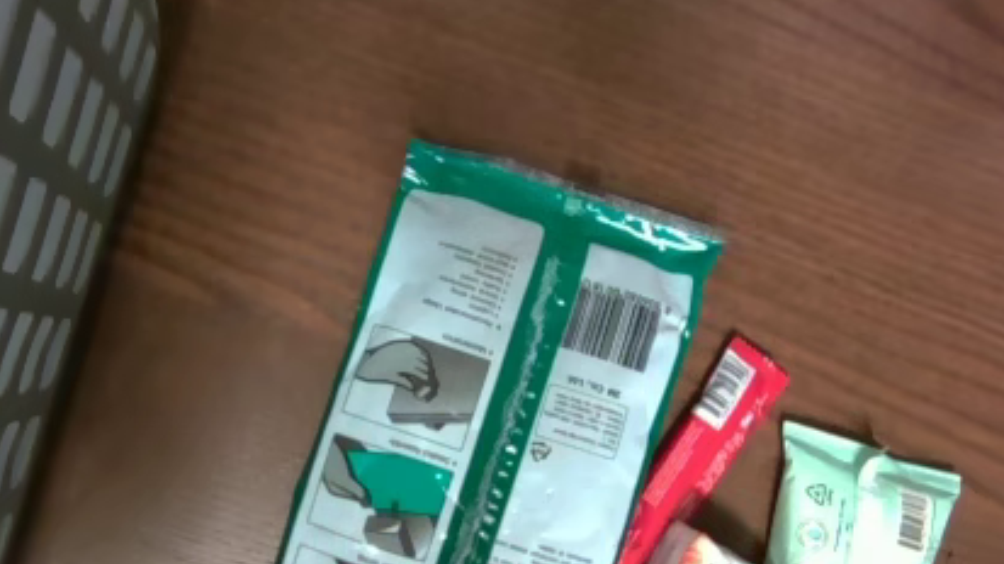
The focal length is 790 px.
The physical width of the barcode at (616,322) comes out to 3.4 cm.
